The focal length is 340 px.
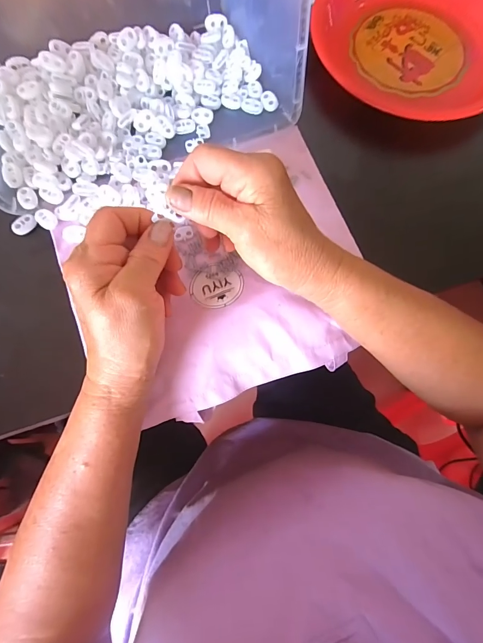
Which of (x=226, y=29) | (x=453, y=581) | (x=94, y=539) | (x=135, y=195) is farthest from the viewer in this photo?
(x=226, y=29)

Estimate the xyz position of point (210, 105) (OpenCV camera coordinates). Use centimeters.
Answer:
(-3.1, -22.0, 35.6)

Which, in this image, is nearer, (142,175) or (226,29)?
(142,175)

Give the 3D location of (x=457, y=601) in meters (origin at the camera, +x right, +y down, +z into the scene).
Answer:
(0.109, 0.142, 0.166)

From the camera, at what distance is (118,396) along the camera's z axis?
0.23m

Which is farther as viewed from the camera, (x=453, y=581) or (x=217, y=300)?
(x=217, y=300)

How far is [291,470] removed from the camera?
348mm

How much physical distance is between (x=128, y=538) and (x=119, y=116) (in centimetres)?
44.8

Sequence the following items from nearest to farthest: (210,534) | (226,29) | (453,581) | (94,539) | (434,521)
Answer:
(453,581), (434,521), (94,539), (210,534), (226,29)

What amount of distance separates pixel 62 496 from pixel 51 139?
0.996 ft

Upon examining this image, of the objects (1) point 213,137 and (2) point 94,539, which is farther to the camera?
(1) point 213,137

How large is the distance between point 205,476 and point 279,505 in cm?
16.8

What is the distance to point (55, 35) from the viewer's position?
0.34 metres

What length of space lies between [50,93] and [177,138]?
0.12m

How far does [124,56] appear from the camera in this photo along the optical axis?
353 millimetres

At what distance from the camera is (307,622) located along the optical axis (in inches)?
7.18

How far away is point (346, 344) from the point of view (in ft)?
1.02

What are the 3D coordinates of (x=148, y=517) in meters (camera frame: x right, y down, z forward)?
(-0.109, 0.232, 0.402)

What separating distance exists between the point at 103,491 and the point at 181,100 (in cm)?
36.2

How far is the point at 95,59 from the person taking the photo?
0.34 metres

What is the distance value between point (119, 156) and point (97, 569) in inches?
13.67

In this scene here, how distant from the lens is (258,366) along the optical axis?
30.0cm

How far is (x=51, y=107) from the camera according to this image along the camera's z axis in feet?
1.10
